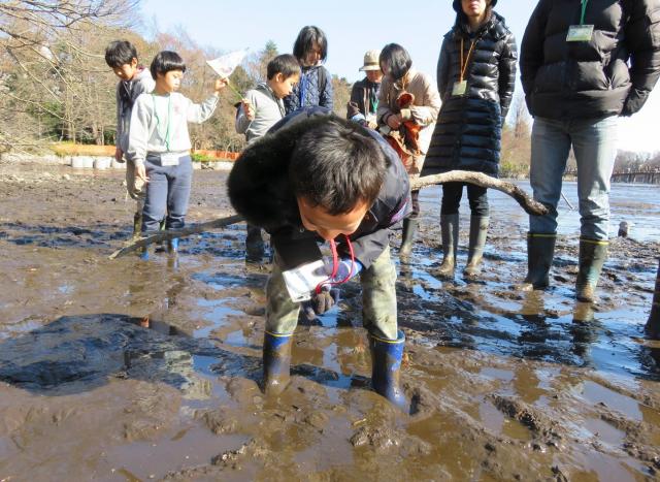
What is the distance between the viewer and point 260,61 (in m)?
49.0

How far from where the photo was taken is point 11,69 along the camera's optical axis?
10.0 metres

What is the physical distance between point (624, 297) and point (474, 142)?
5.50 ft

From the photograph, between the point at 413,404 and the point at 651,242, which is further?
the point at 651,242

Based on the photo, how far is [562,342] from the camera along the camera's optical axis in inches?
111

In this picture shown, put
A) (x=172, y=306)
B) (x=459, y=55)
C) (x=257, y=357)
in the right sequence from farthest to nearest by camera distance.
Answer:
(x=459, y=55)
(x=172, y=306)
(x=257, y=357)

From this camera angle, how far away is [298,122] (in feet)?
5.87

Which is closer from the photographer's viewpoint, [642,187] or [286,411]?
[286,411]

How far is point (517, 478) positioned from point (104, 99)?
18.7 m

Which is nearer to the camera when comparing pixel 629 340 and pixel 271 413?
pixel 271 413

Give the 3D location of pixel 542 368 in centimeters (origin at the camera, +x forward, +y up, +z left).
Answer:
(247, -64, -106)

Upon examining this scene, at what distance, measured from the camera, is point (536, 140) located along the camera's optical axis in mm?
3848

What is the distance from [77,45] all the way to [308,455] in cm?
937

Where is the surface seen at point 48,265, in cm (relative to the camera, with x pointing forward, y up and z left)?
(407, -20, 230)

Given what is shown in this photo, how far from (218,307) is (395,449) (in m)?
1.81

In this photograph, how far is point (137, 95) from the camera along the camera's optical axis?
184 inches

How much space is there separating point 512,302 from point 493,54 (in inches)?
82.0

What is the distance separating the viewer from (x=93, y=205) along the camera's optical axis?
27.8ft

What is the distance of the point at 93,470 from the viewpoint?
1572 millimetres

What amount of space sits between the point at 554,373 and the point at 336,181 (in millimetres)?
1668

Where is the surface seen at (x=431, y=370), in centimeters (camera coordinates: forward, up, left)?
(242, -63, -50)

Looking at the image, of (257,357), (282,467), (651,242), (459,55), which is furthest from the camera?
(651,242)

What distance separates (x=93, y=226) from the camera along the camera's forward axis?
6.31 metres
